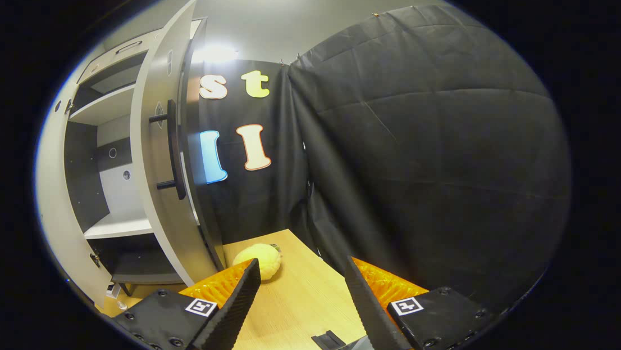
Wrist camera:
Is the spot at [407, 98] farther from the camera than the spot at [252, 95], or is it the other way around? The spot at [252, 95]
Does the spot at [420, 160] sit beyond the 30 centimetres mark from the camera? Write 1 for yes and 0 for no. 1
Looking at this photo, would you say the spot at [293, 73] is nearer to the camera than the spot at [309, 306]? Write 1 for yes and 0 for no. 0
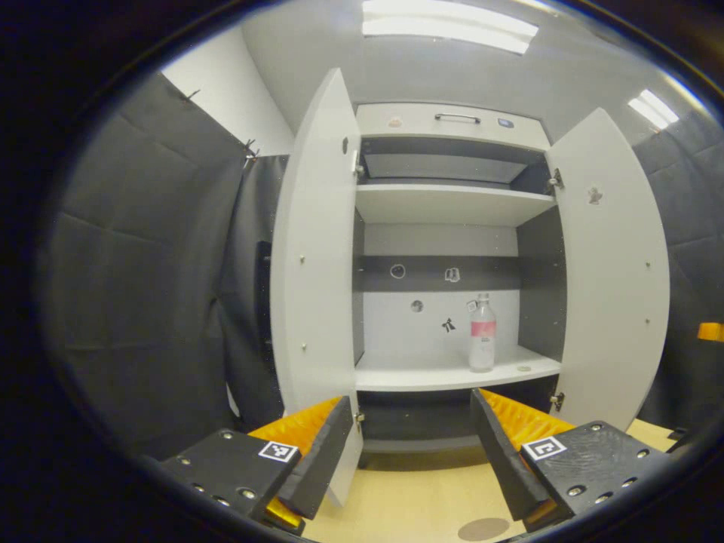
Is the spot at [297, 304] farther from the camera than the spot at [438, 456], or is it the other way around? The spot at [438, 456]
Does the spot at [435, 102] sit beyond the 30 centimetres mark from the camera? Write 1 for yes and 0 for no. 1
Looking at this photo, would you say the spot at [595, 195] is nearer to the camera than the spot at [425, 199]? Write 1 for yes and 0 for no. 1
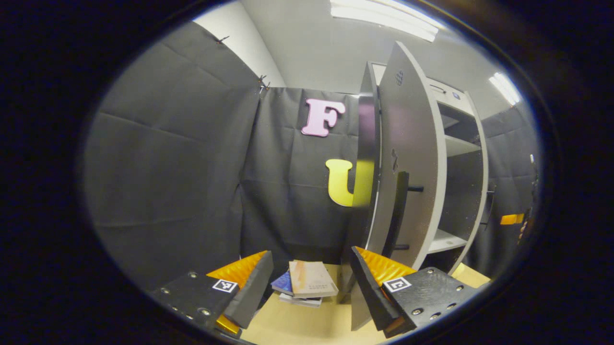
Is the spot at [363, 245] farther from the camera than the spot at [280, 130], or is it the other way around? The spot at [280, 130]
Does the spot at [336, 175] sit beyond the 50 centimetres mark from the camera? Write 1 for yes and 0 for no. 1
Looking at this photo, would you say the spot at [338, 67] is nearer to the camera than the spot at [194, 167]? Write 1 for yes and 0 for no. 0
